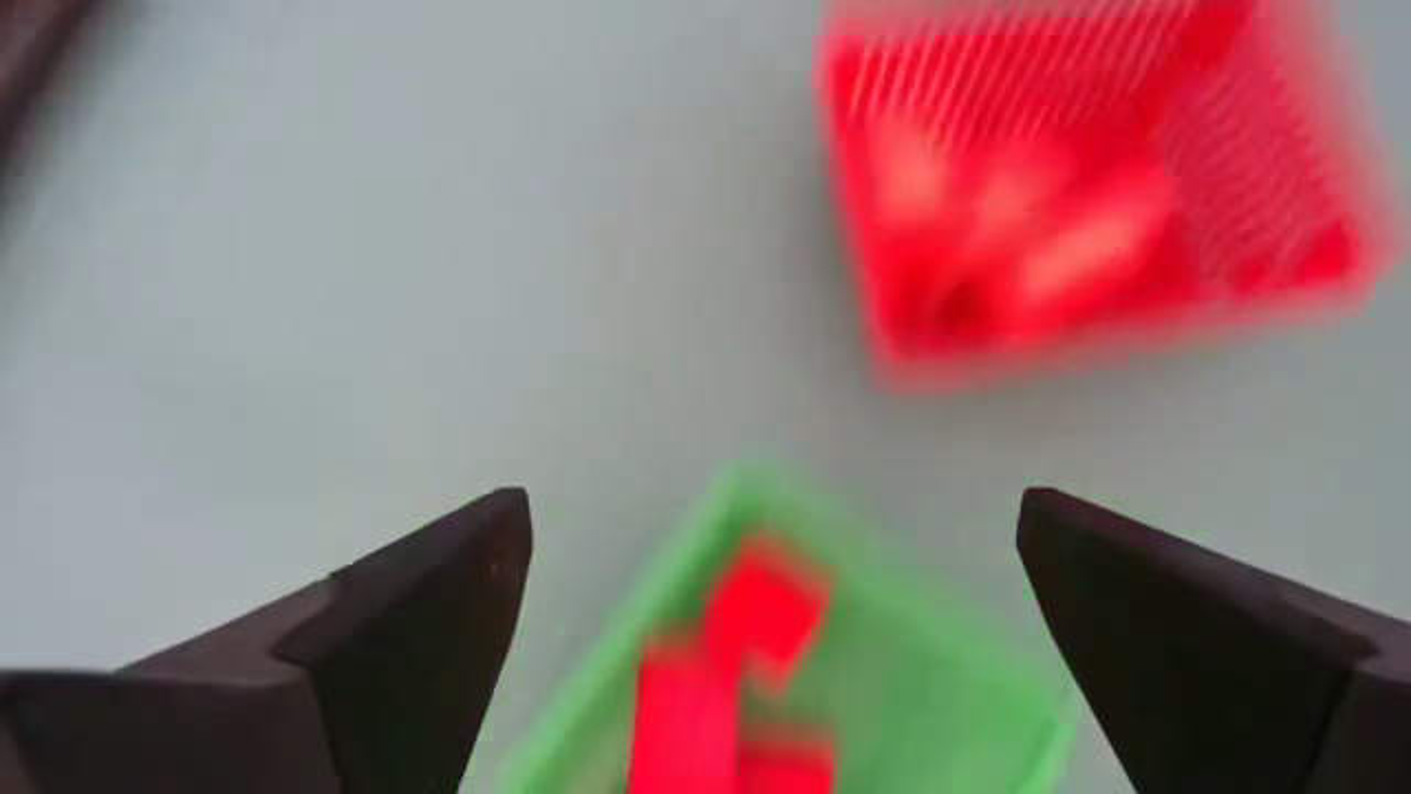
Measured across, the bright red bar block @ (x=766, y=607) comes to 3.2 centimeters.
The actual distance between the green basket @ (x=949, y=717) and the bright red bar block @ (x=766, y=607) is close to 7.9 centimeters.
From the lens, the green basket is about 23.0 centimeters away.
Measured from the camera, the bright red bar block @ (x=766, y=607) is 20.5 centimeters away.
